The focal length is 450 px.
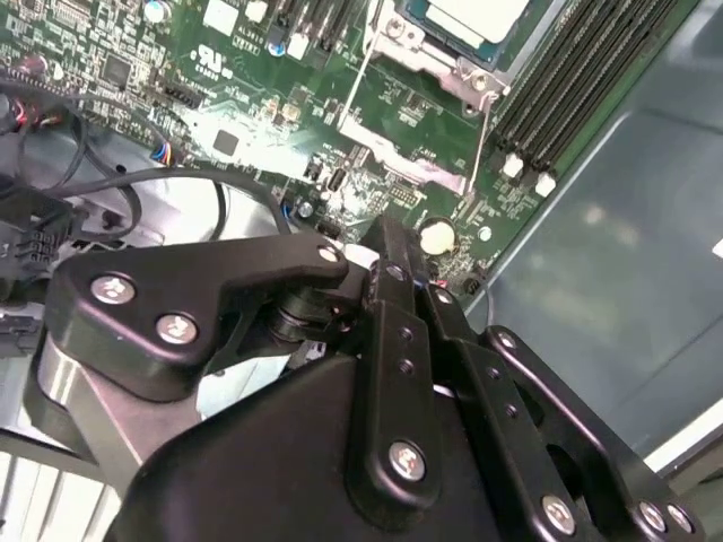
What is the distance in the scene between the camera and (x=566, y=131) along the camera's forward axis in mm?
226

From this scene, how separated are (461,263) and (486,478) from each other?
0.653 feet

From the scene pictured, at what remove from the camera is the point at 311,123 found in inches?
8.93

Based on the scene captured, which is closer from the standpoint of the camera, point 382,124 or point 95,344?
point 95,344

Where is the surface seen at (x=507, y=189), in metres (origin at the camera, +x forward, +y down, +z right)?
(0.244, -0.044, 0.081)

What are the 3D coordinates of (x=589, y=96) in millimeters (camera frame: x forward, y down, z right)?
(219, -85, 113)

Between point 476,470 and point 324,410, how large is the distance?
2.8 cm

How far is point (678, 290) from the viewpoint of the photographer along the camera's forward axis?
15.1 centimetres

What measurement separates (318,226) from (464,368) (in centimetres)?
17.0

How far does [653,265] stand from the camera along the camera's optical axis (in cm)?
16.5

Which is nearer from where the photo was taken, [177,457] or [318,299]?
[177,457]

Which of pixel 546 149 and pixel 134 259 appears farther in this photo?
pixel 546 149

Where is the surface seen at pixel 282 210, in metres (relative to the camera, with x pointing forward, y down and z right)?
(0.240, -0.031, -0.041)

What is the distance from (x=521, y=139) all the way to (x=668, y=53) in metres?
0.075

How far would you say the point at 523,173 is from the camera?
0.732 ft

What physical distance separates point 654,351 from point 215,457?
148 millimetres

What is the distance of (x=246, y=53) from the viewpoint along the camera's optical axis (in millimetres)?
211

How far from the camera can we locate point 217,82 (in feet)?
0.714

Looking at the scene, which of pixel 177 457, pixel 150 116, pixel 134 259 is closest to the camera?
pixel 177 457

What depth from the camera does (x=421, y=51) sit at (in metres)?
0.206

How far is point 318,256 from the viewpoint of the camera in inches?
4.37

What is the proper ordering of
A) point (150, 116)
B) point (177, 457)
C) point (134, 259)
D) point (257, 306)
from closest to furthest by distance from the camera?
point (177, 457)
point (134, 259)
point (257, 306)
point (150, 116)

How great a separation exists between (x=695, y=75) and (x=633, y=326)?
0.377 ft
